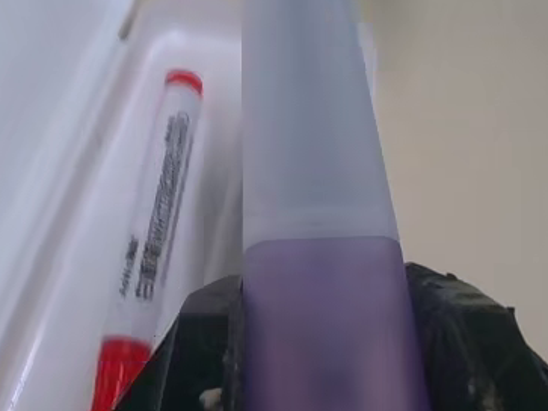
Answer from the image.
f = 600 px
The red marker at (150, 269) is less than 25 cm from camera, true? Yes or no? yes
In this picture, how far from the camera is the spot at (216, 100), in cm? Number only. 20.6
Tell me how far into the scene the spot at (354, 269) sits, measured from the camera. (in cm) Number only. 8.9
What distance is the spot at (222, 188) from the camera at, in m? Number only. 0.187
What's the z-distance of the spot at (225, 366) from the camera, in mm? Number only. 68
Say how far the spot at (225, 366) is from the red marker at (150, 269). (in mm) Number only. 102
